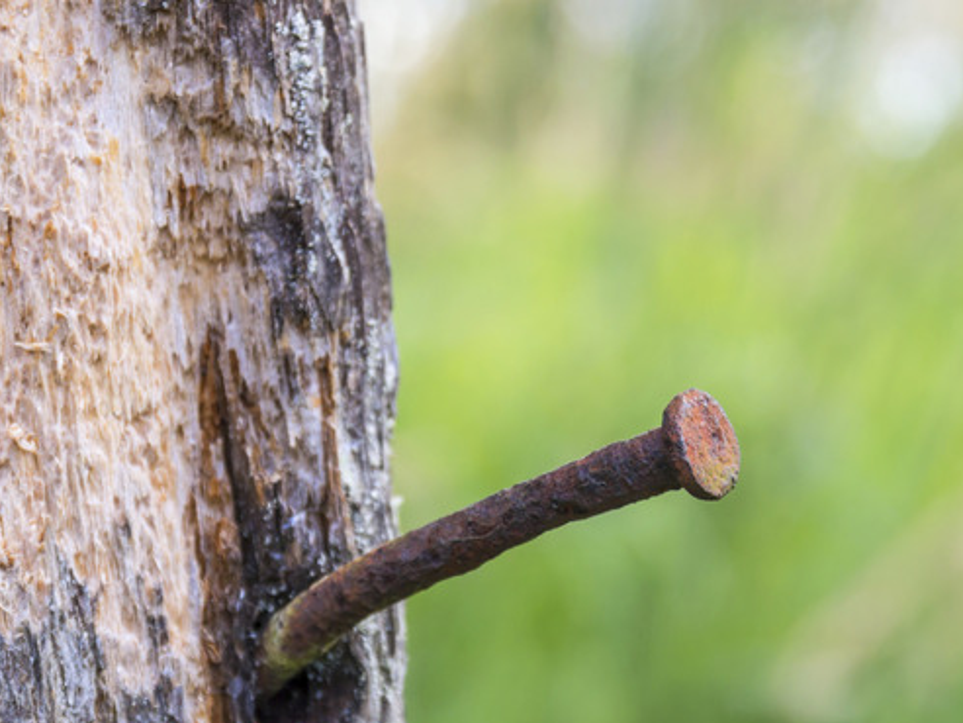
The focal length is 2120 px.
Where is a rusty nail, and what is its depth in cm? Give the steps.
Position in the image: (505, 528)
Endpoints: (263, 641), (729, 422)
Size in the image = √((729 - 263)² + (641 - 422)²) = 515 px
True size ≈ 4.7 cm
Distance from the camera = focal length × true size / size in the image = 2120 × 4.7 / 515 = 19.3 cm
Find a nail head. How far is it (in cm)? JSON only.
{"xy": [701, 445], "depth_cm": 18.9}
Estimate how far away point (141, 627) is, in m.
0.208
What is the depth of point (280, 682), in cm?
21.1
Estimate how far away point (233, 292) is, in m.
0.210
